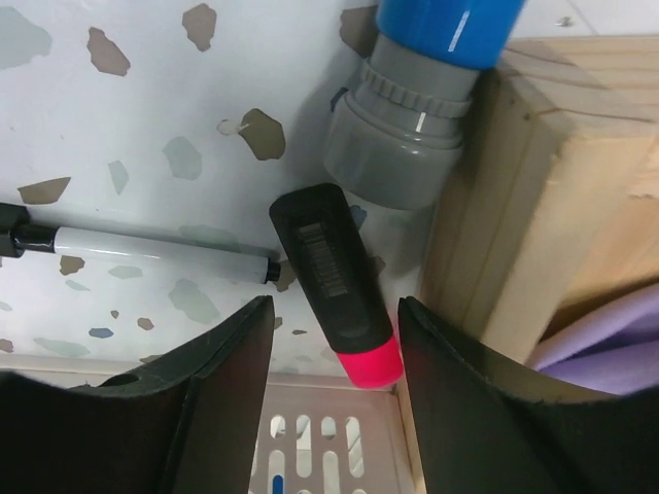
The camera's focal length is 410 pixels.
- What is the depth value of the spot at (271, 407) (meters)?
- Maybe 0.193 meters.
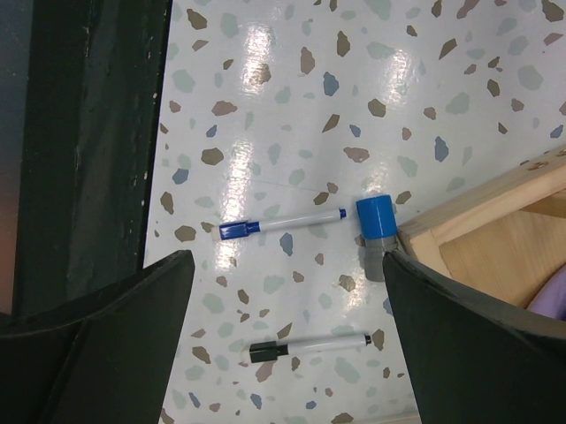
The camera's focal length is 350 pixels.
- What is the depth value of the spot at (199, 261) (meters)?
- Maybe 0.304 meters.
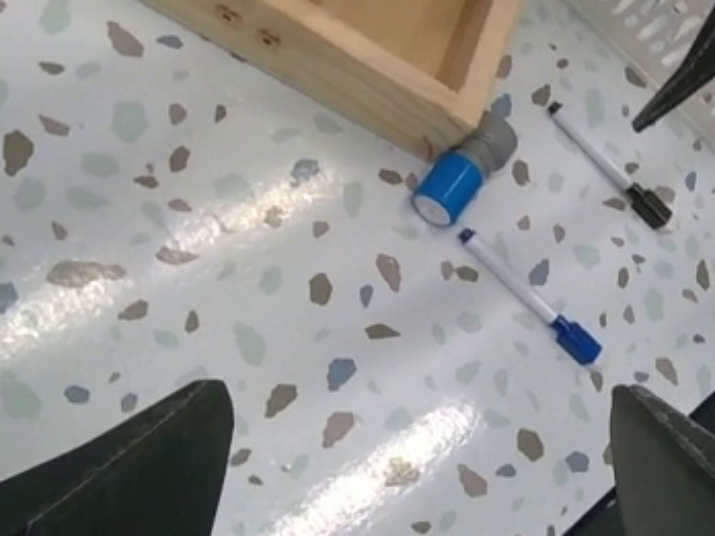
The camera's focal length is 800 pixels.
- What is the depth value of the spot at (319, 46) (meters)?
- Maybe 0.382 meters.
